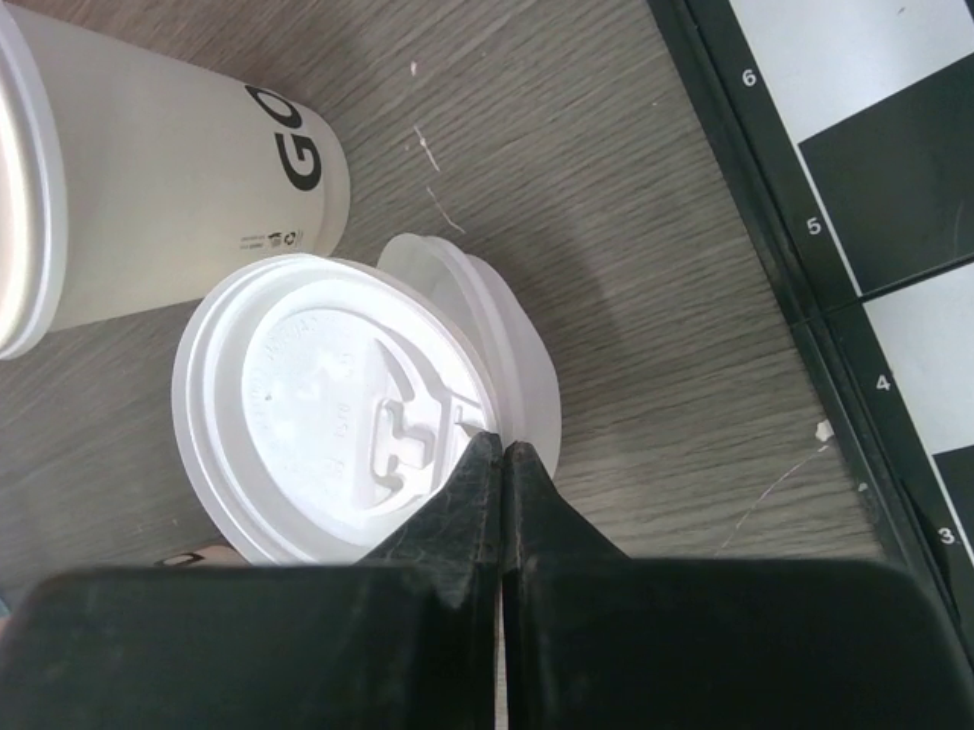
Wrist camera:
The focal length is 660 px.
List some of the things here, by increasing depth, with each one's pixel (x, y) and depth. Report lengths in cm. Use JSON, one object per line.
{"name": "white plastic cup lid", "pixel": [461, 286], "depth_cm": 16.4}
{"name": "white plastic cup lid", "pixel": [318, 403], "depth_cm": 17.0}

